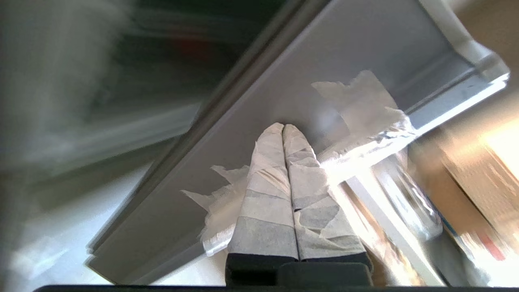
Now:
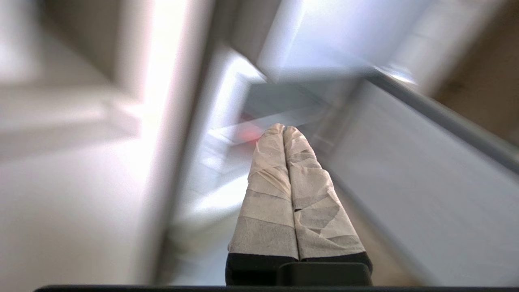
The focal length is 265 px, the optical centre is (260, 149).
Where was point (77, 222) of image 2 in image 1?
out of view
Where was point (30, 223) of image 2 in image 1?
out of view
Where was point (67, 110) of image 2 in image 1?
out of view
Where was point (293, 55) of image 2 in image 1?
out of view
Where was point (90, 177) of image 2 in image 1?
out of view
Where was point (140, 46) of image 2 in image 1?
out of view
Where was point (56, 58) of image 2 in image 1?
out of view
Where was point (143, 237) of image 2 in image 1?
out of view
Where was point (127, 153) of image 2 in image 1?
out of view
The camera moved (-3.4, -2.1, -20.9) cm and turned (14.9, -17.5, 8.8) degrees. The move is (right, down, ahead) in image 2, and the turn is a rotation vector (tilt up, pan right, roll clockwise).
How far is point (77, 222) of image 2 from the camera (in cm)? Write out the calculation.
In image 1: out of view, so can't triangulate
Depth by eye ≈ 32.3 cm
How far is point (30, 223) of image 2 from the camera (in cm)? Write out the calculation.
In image 1: out of view, so can't triangulate
Depth by eye ≈ 27.5 cm
